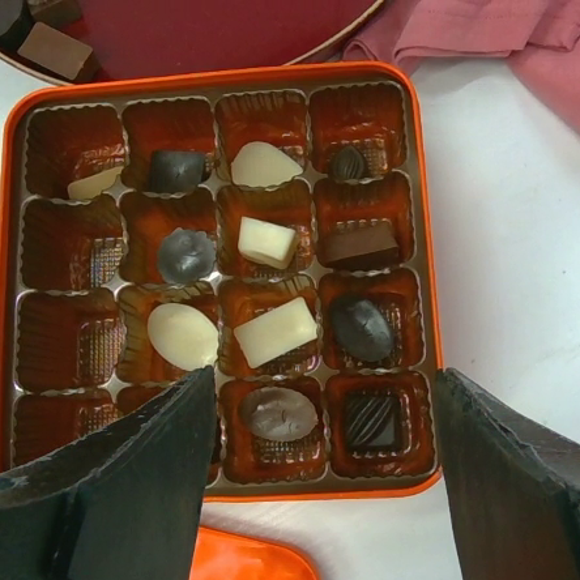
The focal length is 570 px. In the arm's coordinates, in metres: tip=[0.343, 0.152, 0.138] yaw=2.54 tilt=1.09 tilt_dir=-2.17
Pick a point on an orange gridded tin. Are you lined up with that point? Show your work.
Orange gridded tin: pixel (80, 369)
Where the gripper would land if lowered straight down: (328, 397)
Gap right in the picture ≈ -0.122 m
Gap up in the picture ≈ 0.016 m
Picture right, in the arm's axes = (cos(yaw), sin(yaw)) = (cos(2.54), sin(2.54)) = (-0.824, 0.566)
Picture up, in the arm's axes = (-sin(yaw), cos(yaw)) = (-0.566, -0.824)
Move = gap right × picture right + gap up × picture up = -0.122 × (-0.824, 0.566) + 0.016 × (-0.566, -0.824) = (0.091, -0.082) m
New position = tip + move = (0.343, 0.152) + (0.091, -0.082) = (0.434, 0.070) m
Length of the move = √(0.091² + (-0.082)²) = 0.122 m
Lined up (within 0.02 m)? 0.122 ≥ 0.02, so no
